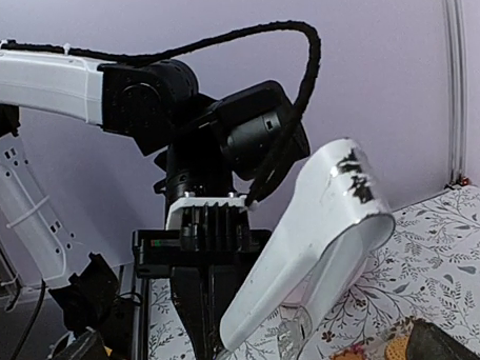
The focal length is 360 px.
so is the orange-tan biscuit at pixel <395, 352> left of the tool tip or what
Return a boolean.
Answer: False
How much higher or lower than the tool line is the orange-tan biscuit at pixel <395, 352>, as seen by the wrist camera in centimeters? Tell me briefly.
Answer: 27.0 centimeters down in the wrist view.
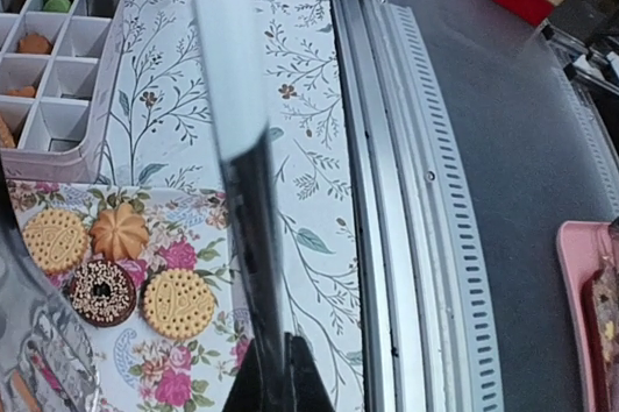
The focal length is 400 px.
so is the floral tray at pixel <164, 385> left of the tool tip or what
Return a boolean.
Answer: True
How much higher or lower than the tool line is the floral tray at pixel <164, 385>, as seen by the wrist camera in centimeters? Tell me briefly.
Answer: 14.5 centimeters down in the wrist view.
